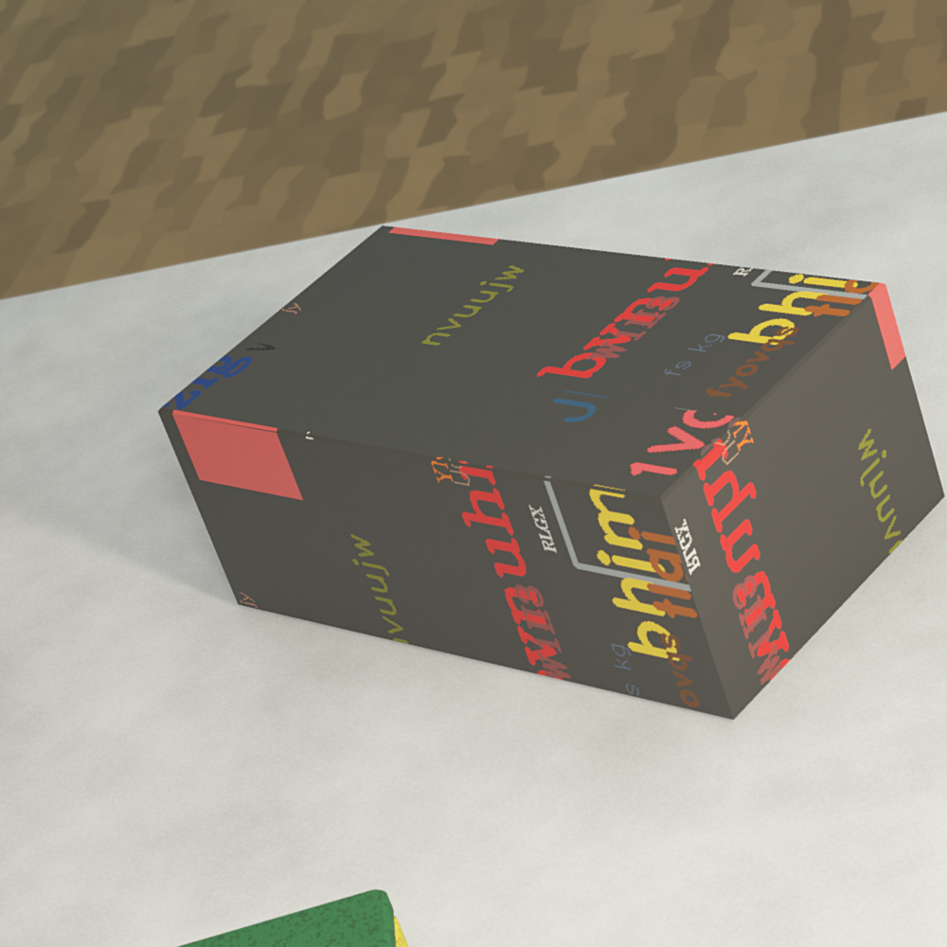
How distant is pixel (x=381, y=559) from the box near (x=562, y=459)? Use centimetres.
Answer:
7.7
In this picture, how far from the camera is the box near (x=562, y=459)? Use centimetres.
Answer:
75.9
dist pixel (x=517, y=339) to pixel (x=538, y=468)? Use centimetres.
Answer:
6.5
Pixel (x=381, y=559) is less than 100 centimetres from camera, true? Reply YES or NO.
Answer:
YES
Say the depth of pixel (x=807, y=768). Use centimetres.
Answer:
74.0
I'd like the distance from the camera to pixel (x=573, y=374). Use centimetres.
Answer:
79.2
